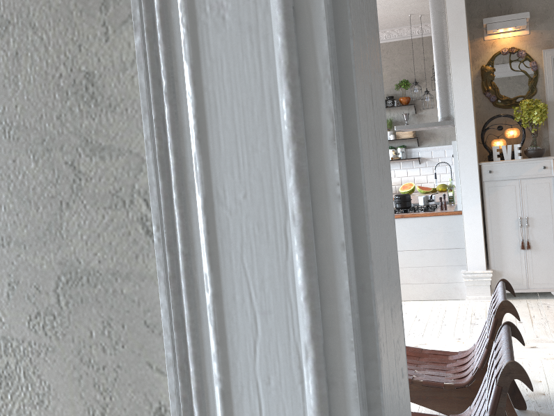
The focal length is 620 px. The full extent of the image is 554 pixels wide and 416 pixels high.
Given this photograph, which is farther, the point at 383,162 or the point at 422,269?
the point at 422,269

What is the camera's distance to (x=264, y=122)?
574 millimetres

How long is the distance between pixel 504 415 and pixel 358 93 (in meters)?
1.81

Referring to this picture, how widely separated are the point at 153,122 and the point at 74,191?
0.14 metres

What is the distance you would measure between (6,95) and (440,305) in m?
5.47

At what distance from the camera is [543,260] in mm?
5581

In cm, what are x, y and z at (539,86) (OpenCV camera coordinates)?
(253, -117, 583)

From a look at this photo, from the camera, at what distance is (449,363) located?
3.27m

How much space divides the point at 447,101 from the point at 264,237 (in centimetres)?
680

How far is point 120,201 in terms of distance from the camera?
658mm

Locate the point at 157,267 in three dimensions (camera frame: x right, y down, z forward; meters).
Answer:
(-0.12, 0.06, 0.62)

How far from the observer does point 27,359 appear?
0.72 metres

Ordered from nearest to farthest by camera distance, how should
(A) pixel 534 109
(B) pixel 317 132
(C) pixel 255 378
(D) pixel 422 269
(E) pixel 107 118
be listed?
(B) pixel 317 132, (C) pixel 255 378, (E) pixel 107 118, (A) pixel 534 109, (D) pixel 422 269

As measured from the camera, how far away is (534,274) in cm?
562

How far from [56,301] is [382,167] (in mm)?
390

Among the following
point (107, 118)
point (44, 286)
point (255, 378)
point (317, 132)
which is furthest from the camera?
point (44, 286)

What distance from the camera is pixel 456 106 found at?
5660 millimetres

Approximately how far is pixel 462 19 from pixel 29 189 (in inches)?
218

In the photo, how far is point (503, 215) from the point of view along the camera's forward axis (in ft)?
18.6

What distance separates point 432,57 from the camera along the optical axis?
8970 millimetres

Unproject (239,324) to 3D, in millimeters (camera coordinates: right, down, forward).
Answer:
(-36, 112, 602)

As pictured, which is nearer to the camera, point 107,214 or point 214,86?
point 214,86
